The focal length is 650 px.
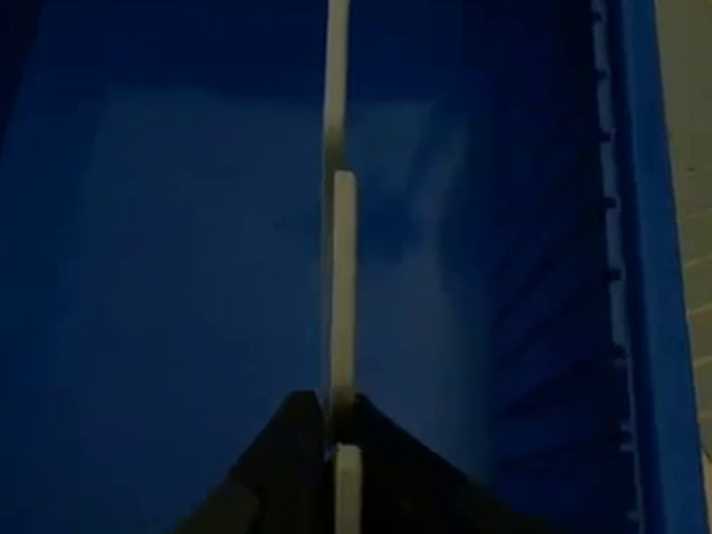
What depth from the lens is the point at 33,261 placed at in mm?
429

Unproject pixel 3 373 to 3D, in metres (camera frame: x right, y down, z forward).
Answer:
(-0.232, 0.069, 0.397)

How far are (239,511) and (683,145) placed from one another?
1.650 feet

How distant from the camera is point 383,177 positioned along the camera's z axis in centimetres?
46.0

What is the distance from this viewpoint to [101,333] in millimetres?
410

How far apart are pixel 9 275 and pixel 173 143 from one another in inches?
5.92

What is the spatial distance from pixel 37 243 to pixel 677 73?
1.583 feet

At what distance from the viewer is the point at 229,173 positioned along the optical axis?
0.46 m

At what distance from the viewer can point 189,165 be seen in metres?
0.46

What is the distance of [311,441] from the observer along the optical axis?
8.3 centimetres

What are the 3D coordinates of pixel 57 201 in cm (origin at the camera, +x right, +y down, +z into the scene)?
(-21.7, -4.8, 44.9)

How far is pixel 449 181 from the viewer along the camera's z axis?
1.504ft

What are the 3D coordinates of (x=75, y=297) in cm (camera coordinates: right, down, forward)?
(-19.1, 2.0, 41.9)

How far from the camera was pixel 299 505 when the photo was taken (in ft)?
0.21

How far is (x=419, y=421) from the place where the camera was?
394mm

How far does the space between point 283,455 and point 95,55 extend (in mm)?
510

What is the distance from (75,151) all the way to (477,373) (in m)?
0.33
